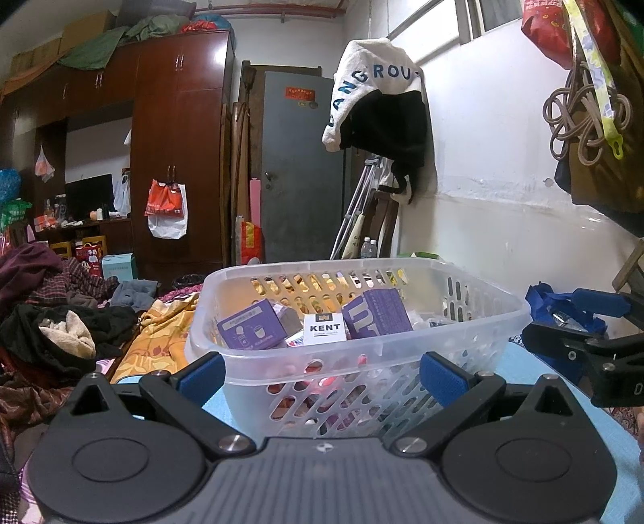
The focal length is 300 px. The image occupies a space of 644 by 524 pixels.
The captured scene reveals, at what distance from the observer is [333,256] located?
2018 mm

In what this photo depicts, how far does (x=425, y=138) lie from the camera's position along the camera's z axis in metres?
1.232

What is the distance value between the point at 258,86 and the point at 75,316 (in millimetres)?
2529

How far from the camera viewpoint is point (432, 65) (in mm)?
1075

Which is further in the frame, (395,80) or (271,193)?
(271,193)

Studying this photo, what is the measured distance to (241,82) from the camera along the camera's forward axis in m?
2.311

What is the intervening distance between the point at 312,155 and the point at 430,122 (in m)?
1.511

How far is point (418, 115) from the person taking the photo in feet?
3.877

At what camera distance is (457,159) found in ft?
3.479

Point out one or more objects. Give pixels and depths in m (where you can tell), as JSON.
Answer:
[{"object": "clear slotted basket", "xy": [362, 355]}, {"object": "light blue tabletop", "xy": [519, 363], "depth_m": 0.356}]

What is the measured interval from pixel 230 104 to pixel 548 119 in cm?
259.3

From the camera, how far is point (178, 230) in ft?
6.987

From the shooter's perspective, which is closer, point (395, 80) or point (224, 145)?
point (395, 80)

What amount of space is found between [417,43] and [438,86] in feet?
1.238

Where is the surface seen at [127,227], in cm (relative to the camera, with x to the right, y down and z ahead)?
(-162.4, -49.7, 210.1)

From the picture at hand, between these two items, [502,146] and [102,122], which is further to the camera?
[102,122]

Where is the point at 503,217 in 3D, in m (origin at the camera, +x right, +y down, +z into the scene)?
(0.605, -0.229, 0.846)

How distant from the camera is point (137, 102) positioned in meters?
1.754
